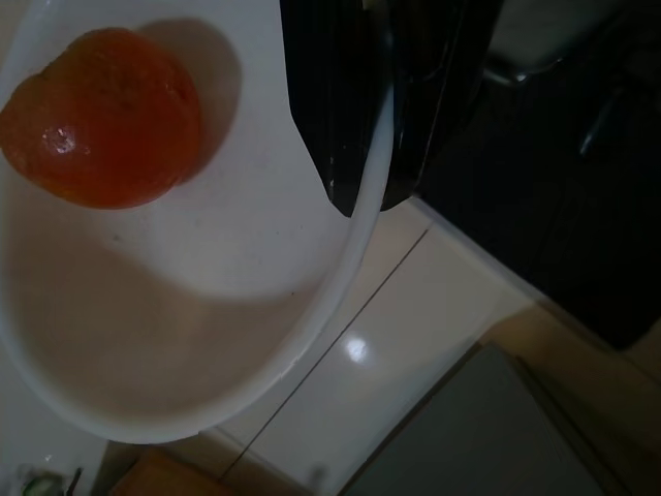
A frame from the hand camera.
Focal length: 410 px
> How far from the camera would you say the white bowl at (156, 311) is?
roughly 13.6 cm
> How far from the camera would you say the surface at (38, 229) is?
roughly 14.1 cm
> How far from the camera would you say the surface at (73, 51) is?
roughly 11.0 cm
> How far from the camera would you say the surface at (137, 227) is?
roughly 14.8 cm
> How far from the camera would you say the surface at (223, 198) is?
roughly 13.6 cm
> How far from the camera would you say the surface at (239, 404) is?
roughly 8.5 cm
